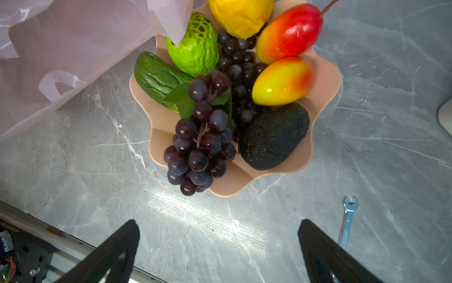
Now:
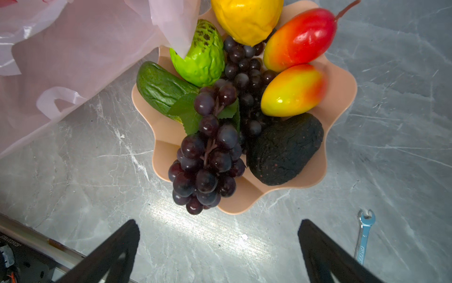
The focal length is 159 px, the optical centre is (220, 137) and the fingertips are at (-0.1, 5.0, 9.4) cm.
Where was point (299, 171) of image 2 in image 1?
[287, 156]
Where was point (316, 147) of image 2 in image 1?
[302, 134]
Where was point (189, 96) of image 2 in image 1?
[185, 86]
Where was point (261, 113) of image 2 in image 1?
[253, 103]
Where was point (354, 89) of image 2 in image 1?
[339, 81]
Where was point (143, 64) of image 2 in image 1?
[140, 55]
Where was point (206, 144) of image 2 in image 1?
[199, 128]
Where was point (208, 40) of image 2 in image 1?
[203, 32]
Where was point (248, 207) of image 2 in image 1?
[239, 190]
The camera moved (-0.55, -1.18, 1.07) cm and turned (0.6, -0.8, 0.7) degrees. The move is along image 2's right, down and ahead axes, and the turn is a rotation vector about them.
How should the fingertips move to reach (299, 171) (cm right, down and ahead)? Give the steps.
In image 1: (287, 156)
Lens distortion: small, but non-square pixels can throw off triangulation
Depth by eye: about 16.4 cm
Right of the camera: about 8.2 cm
Down from the camera: about 3.3 cm
Offset = (right, down, depth) - fingertips = (8.2, 3.3, 16.4) - (-0.1, 5.0, 9.4) = (8.3, -1.7, 7.0) cm
Between the fingers? no
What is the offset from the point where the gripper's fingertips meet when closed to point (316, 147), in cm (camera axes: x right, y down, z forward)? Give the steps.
In image 1: (302, 134)
Lens distortion: small
With the camera's turn undone = (302, 134) rotated by (-0.6, 0.8, -0.7) degrees = (305, 135)
Shift in y = 135 - 147 = -12 px
Pixels from centre = 135 - 137 = -2 px
Depth = (focal length * move down - pixels from centre * move ahead) / shift = (159 * (-1.18) - (-2) * 1.07) / (-12) = (-187.62 - (-2.14)) / (-12) = -185.48 / (-12) = 15.5 cm
Right of the camera = (x - centre x) * depth / focal length = (316 - 220) * 15.5 / 159 = 9.4 cm
Down from the camera = (y - centre y) * depth / focal length = (147 - 137) * 15.5 / 159 = 1.0 cm
Offset = (right, down, depth) - fingertips = (9.4, 1.0, 15.5) - (-0.1, 5.0, 9.4) = (9.5, -4.0, 6.1) cm
Between the fingers? no
